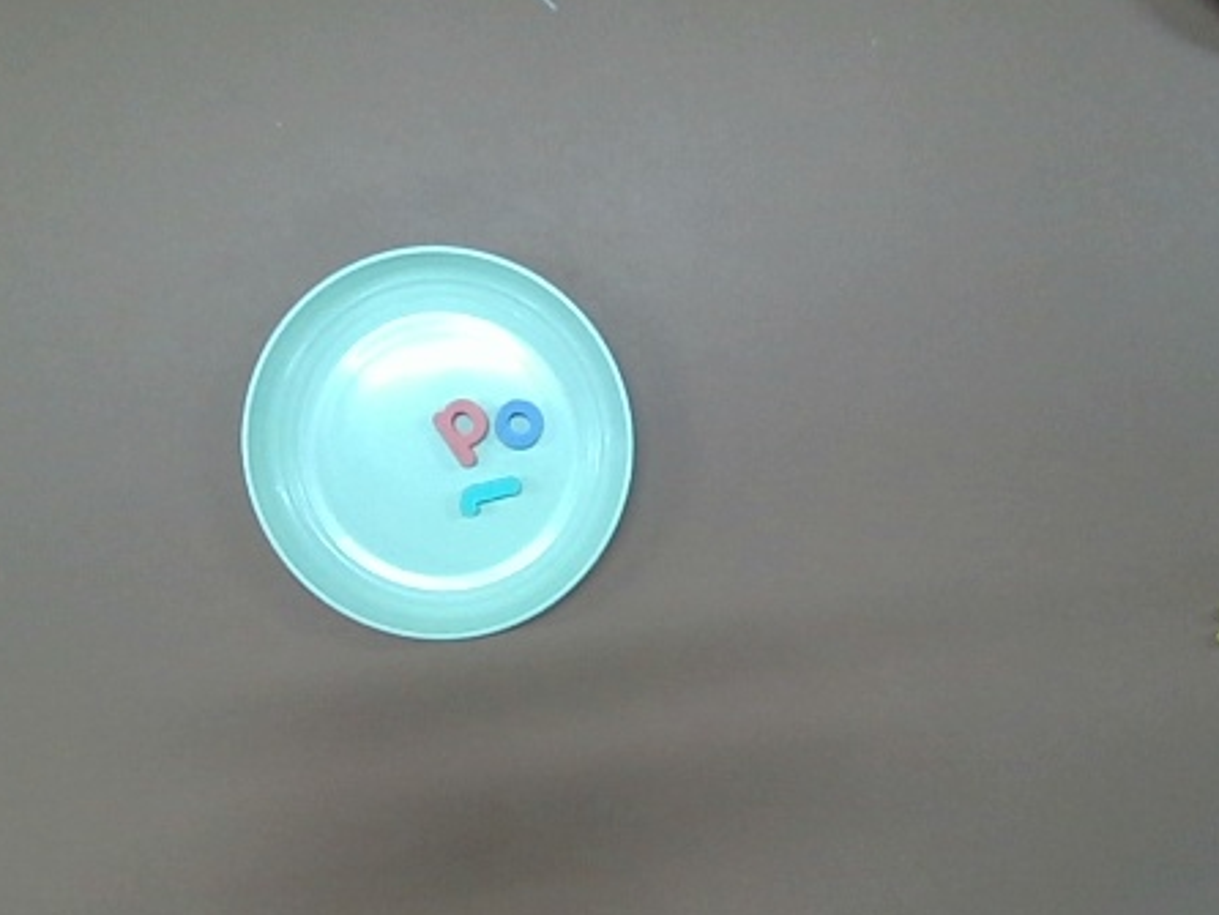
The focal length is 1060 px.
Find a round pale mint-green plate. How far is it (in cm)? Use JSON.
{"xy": [433, 547], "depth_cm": 56.0}
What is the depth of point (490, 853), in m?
0.596
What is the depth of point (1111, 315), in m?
0.552
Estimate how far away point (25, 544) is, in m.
0.568
